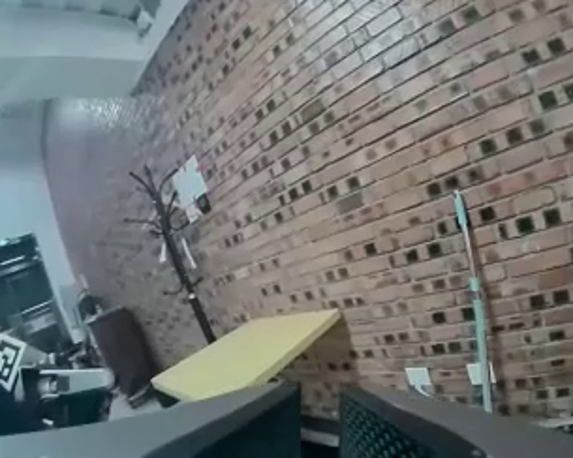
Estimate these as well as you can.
Do you think point (x=147, y=196) or point (x=335, y=438) is closer to the camera? Answer in JSON.
=> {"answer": "point (x=335, y=438)"}
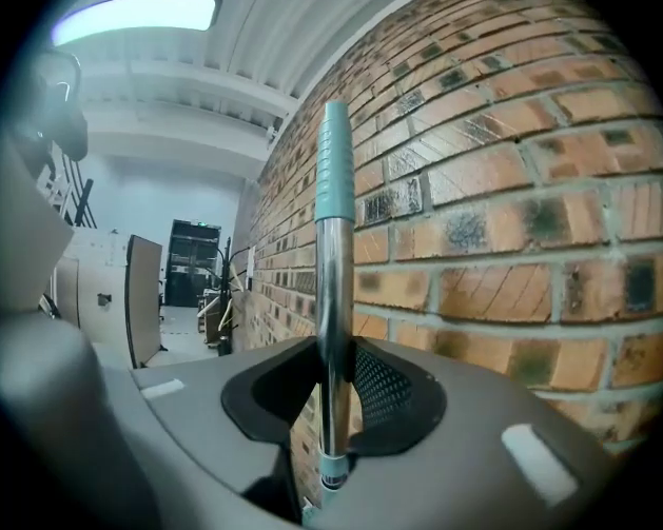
Do you think point (x=210, y=315) or point (x=232, y=142) is closer to the camera? Answer in JSON.
=> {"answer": "point (x=232, y=142)"}
